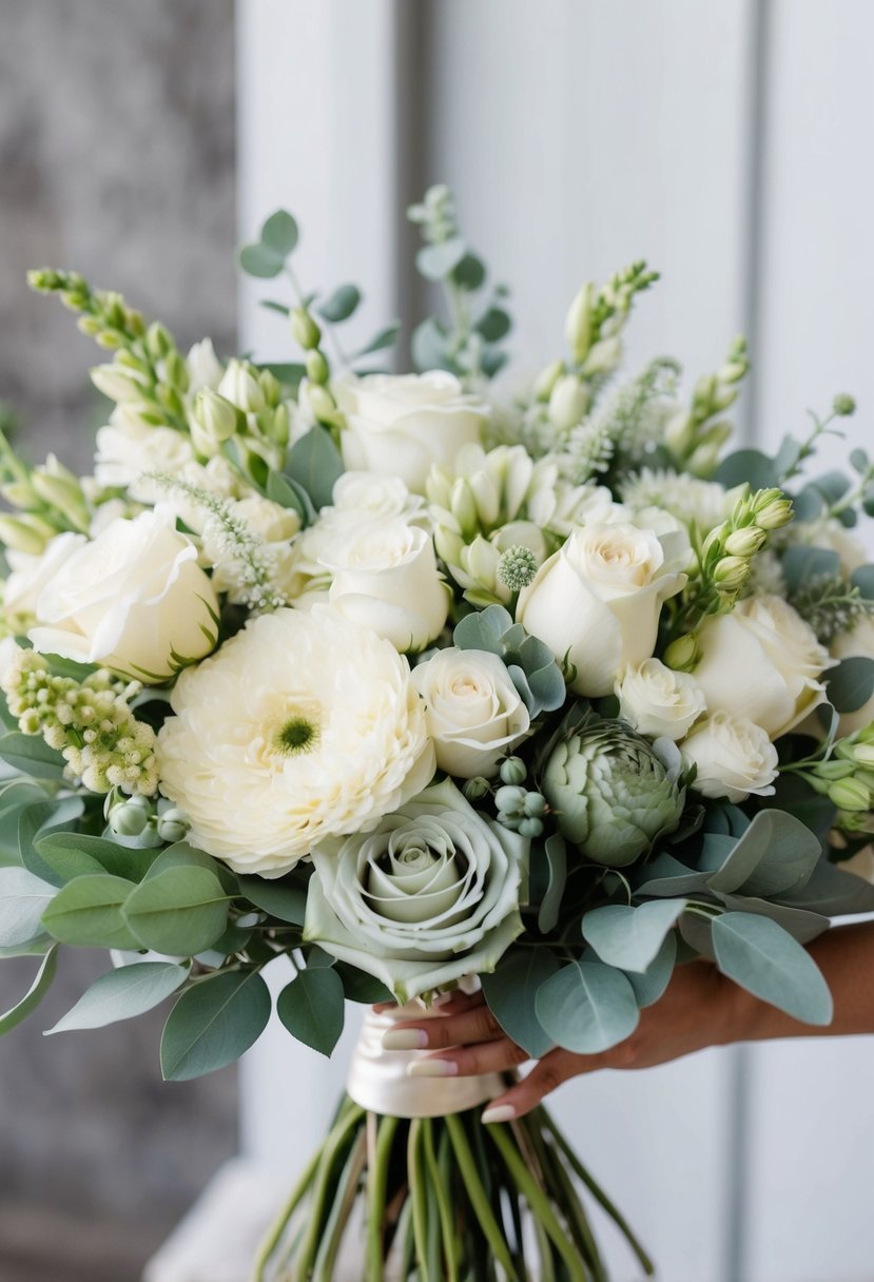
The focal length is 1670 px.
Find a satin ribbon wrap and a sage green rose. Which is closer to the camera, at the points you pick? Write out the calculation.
Satin ribbon wrap: at (402, 1088), depth ≈ 63.3 cm
Sage green rose: at (420, 892), depth ≈ 53.6 cm
Compare the depths: 53.6 < 63.3
Answer: sage green rose
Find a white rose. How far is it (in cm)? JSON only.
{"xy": [130, 601], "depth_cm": 55.0}
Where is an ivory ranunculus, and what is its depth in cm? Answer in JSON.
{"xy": [291, 740], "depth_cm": 56.3}
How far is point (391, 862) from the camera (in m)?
0.546
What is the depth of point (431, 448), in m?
0.632
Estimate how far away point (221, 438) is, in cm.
62.4
